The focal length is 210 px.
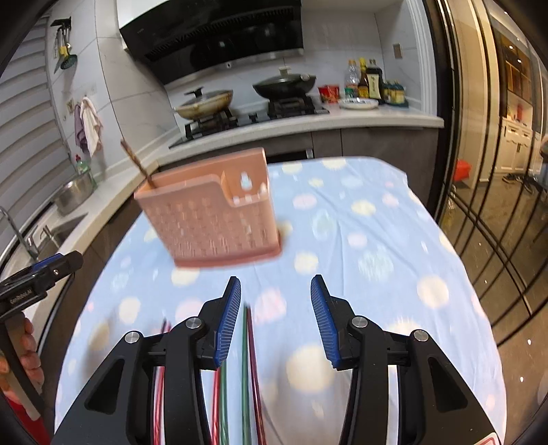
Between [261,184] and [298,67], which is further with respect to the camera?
[298,67]

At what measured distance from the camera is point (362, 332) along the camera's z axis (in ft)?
0.229

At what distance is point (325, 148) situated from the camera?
0.799m

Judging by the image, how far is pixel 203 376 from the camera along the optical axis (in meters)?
0.188

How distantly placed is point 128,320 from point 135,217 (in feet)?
1.760

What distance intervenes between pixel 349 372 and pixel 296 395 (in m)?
0.058

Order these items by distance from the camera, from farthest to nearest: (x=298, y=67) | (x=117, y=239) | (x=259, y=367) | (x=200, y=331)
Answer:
(x=298, y=67) → (x=117, y=239) → (x=259, y=367) → (x=200, y=331)

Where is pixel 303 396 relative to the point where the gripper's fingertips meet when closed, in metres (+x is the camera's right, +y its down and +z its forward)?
(0.027, 0.128, 0.031)

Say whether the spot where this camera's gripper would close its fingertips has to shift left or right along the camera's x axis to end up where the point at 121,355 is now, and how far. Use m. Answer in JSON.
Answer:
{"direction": "left", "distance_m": 0.058}

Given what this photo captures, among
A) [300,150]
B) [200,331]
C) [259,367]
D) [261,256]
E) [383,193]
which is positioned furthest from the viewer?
[300,150]

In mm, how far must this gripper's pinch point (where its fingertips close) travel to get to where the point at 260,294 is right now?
147

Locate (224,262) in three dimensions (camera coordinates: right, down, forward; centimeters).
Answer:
(-7.6, 4.9, 31.2)

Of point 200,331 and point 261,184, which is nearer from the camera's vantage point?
point 200,331

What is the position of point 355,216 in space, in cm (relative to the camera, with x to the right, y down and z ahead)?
(13.7, -2.4, 34.9)

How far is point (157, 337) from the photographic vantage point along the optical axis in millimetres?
71

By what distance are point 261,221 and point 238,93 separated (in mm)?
1210

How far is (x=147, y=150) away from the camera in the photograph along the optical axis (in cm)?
90.0

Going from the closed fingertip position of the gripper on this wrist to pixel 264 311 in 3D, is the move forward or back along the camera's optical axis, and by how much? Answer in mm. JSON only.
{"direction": "forward", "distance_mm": 118}

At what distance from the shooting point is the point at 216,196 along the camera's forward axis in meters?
0.240

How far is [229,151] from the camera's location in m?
0.804

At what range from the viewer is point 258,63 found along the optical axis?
989 millimetres

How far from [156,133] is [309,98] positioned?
0.865 m

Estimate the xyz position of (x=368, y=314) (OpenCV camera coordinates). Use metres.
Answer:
(0.107, 0.098, 0.216)

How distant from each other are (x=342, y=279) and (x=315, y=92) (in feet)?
4.039

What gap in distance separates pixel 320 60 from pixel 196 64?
744 millimetres

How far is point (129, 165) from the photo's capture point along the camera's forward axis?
0.801 metres

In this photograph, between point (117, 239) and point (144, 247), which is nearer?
point (144, 247)
